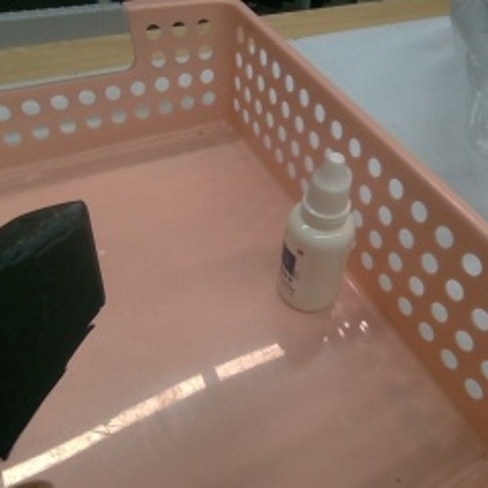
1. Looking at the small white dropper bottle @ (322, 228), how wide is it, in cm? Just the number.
2.8
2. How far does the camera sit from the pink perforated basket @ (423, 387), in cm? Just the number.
20.0
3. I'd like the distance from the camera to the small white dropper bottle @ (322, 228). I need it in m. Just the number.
0.181
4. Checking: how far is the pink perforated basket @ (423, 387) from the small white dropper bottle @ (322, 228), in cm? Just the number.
8.8
